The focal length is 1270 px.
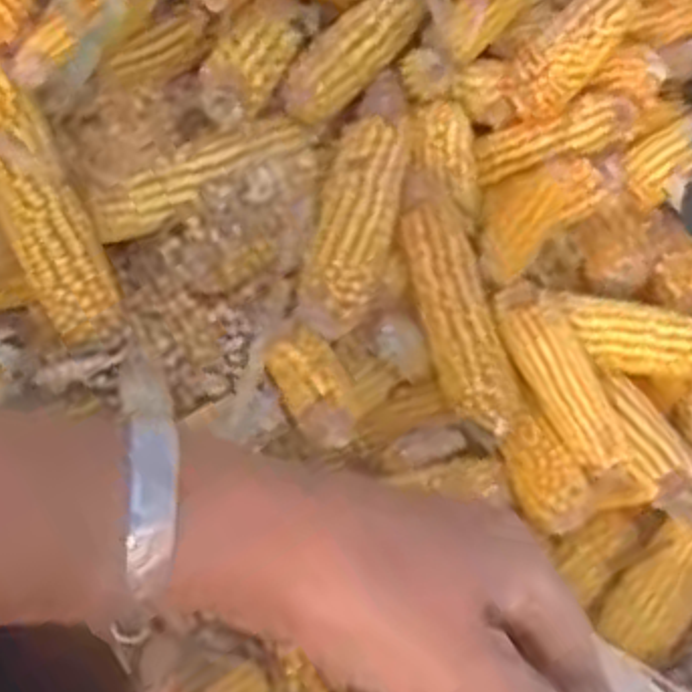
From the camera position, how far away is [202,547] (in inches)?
12.68

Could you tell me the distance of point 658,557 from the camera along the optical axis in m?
0.888

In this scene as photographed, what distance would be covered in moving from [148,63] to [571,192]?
0.311 meters

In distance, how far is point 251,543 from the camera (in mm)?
325

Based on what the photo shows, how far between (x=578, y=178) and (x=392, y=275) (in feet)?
0.530

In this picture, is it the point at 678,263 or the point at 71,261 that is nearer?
the point at 71,261

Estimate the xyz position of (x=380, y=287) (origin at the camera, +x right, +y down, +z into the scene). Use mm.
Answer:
(24, -40, 870)

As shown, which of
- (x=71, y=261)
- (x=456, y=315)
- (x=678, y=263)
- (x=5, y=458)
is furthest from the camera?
(x=678, y=263)

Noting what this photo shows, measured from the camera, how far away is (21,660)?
41.3 centimetres

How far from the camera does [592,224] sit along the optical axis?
976 mm

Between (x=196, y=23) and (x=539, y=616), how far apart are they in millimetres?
635

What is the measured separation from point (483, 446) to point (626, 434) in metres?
0.102

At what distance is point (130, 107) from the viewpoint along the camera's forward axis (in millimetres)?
843

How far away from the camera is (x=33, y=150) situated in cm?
77.4

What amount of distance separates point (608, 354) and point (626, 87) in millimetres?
231

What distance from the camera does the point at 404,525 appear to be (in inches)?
13.48

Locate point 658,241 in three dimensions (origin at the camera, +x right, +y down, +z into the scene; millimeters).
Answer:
(242, -81, 979)

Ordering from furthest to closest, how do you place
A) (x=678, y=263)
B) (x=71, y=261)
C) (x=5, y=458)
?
1. (x=678, y=263)
2. (x=71, y=261)
3. (x=5, y=458)

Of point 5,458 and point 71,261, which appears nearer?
point 5,458

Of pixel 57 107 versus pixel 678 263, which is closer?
pixel 57 107

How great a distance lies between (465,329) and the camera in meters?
0.856

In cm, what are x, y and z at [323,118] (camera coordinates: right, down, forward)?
(-1.6, -16.1, 88.7)

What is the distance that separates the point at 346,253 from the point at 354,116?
0.406 ft
